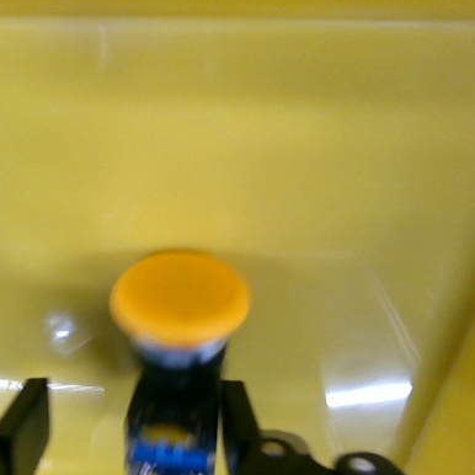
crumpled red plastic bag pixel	crumpled red plastic bag not visible
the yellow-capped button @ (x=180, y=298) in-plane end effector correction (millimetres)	13 right and 43 up
